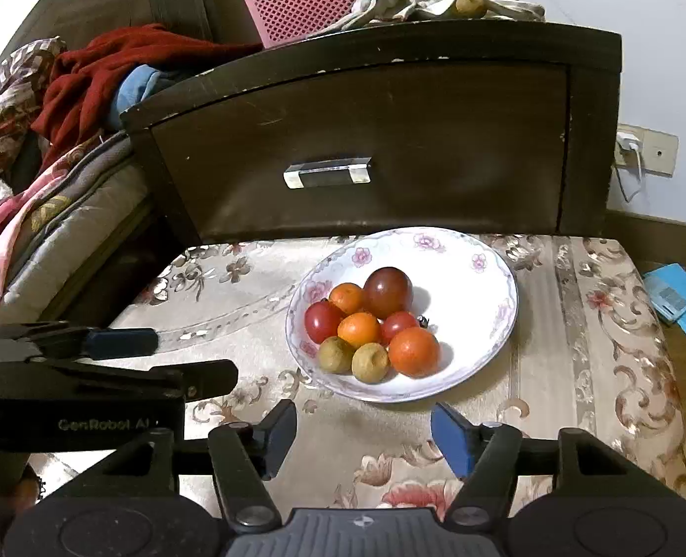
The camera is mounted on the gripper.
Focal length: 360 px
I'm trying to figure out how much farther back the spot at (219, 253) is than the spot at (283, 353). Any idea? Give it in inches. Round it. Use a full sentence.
The difference in camera distance, the spot at (219, 253) minus the spot at (283, 353), is 6 in.
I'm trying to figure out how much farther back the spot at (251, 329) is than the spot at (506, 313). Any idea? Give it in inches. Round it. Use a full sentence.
The difference in camera distance, the spot at (251, 329) minus the spot at (506, 313), is 4 in.
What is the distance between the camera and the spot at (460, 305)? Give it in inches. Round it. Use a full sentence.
From the viewpoint of this photo, the spot at (460, 305) is 11 in away.
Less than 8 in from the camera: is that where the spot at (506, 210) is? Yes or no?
no
